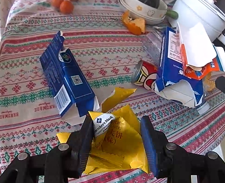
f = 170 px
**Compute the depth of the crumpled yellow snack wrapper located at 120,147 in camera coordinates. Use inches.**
4.0 in.

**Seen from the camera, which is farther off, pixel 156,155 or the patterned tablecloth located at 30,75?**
The patterned tablecloth located at 30,75.

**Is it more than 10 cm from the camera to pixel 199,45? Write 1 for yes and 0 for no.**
1

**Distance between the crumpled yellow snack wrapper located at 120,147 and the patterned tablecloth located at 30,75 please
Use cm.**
21.8 cm.

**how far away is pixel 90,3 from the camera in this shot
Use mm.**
412 mm.

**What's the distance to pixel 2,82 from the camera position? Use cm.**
20.7 cm.

